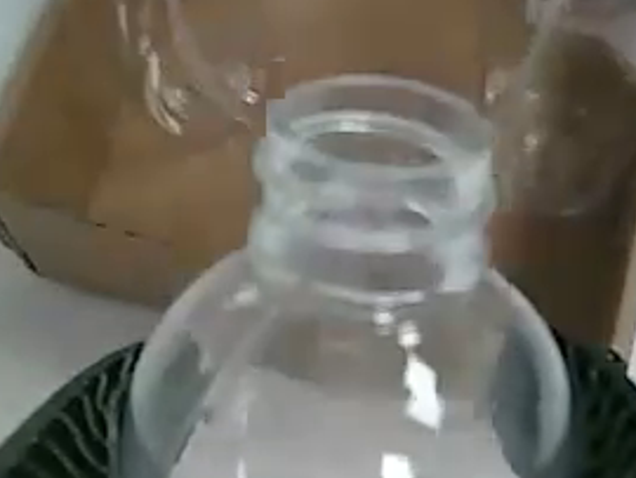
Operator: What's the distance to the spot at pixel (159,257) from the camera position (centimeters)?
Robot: approx. 26.2 cm
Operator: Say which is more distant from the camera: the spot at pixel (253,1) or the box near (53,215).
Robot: the spot at pixel (253,1)
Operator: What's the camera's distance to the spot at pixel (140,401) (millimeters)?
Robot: approx. 123 mm
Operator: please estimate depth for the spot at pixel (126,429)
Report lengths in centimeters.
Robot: approx. 11.9 cm
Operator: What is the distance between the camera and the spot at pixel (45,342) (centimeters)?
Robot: approx. 29.4 cm
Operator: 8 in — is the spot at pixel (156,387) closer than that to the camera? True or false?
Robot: true
